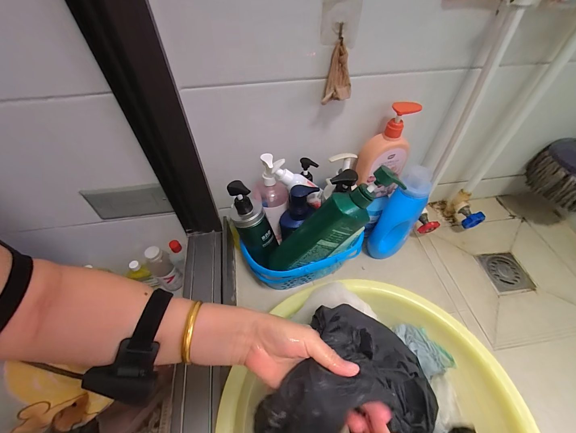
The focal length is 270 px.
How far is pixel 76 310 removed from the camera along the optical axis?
257 mm

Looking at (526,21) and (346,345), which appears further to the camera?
(526,21)

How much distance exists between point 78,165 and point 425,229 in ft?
2.489

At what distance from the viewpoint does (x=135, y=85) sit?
0.394 m

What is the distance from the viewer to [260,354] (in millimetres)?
286

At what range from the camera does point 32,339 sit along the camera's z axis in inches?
9.35

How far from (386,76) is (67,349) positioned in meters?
0.575

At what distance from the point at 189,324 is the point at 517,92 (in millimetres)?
711

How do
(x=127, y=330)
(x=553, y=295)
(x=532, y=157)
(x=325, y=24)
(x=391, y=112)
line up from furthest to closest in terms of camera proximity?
1. (x=532, y=157)
2. (x=553, y=295)
3. (x=391, y=112)
4. (x=325, y=24)
5. (x=127, y=330)

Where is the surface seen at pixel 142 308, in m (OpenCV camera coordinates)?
(-0.153, 0.097, 0.280)

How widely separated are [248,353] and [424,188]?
1.407 ft

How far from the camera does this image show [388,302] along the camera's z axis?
1.454ft

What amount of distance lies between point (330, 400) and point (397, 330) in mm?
235

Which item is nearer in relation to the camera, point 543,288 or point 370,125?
point 370,125

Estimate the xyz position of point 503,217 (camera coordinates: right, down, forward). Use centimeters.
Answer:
(61.1, 0.2, 75.6)

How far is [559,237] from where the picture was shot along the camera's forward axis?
0.714 meters

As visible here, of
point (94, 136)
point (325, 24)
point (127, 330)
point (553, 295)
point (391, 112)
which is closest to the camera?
point (127, 330)

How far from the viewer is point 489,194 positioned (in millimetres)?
793

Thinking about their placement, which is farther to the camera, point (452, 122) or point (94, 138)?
point (452, 122)

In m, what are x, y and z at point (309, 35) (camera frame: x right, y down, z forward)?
(0.035, -0.296, 0.437)

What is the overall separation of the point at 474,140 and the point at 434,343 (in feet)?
1.580

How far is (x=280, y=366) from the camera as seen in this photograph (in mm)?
293

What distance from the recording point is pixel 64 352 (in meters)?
0.252
